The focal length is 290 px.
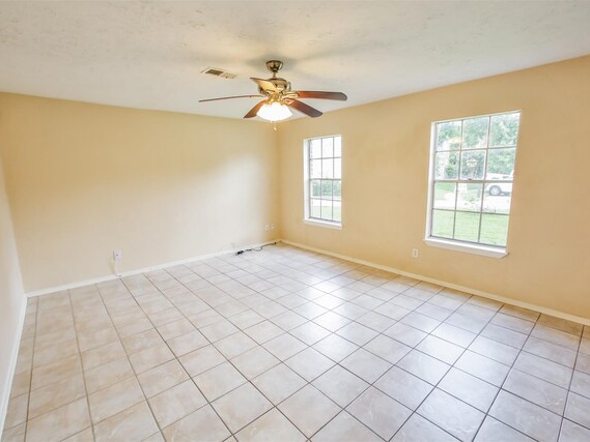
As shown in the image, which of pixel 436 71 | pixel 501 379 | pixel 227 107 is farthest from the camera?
pixel 227 107

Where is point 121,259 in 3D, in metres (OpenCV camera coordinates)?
(-2.51, 0.55, 4.16)

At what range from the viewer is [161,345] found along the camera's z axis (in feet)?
8.43

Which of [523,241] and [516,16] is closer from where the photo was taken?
[516,16]

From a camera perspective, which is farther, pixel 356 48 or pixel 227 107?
pixel 227 107

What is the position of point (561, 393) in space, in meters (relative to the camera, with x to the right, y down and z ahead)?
(1.79, 1.17, 2.00)

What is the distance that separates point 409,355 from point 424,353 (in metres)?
0.14

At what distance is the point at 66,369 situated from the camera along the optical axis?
227 cm

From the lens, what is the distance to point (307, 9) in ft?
5.74

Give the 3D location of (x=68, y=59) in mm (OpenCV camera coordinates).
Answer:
(-1853, -1324, 2349)

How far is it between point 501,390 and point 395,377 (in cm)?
69

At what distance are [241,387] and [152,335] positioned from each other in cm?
116

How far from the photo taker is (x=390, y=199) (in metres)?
4.17

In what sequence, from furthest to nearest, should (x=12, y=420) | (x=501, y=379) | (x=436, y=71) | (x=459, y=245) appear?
(x=459, y=245) → (x=436, y=71) → (x=501, y=379) → (x=12, y=420)

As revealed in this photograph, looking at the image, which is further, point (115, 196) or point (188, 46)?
point (115, 196)

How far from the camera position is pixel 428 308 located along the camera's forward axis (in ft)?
10.4

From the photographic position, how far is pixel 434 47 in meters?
2.34

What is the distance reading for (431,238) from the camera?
3.87 metres

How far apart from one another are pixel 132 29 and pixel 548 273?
4.20 metres

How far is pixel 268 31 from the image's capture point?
1.99 m

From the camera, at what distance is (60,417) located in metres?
1.82

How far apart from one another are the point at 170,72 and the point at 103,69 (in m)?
0.57

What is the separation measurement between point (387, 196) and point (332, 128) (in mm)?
1467
